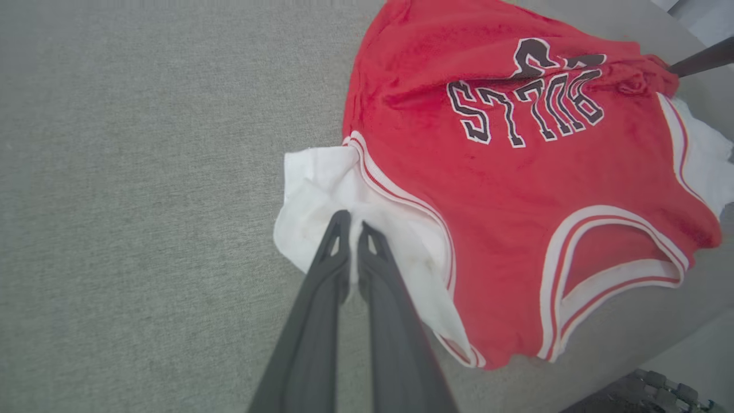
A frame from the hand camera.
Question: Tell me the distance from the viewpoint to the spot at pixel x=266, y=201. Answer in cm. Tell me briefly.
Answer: The spot at pixel x=266, y=201 sits 17.9 centimeters from the camera.

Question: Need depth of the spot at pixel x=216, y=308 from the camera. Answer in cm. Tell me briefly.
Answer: The estimated depth of the spot at pixel x=216, y=308 from the camera is 15.3 centimeters.

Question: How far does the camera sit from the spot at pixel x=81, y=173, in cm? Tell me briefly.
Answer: The spot at pixel x=81, y=173 lies at roughly 17.0 centimeters from the camera.

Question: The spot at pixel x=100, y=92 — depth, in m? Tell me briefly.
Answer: From where the picture was taken, the spot at pixel x=100, y=92 is about 0.197 meters away.

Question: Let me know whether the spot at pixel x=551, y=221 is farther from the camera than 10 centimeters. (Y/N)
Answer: Y.

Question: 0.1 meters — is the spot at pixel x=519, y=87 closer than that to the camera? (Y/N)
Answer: N.

